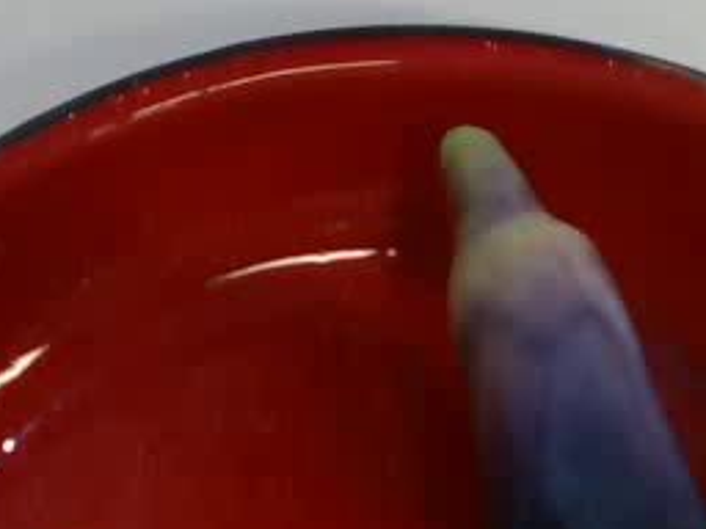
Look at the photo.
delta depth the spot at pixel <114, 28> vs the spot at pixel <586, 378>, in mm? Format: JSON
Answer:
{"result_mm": 61}
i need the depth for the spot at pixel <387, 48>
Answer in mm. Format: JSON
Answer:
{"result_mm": 287}
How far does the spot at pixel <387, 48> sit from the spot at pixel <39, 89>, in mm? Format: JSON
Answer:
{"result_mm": 71}
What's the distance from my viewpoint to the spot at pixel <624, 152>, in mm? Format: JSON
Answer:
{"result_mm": 290}
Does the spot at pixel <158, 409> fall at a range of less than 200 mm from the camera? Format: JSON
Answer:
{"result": false}
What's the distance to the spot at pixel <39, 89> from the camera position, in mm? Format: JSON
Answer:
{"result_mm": 315}
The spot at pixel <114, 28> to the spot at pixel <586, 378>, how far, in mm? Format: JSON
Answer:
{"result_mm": 120}
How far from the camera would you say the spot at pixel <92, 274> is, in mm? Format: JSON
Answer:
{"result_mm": 286}
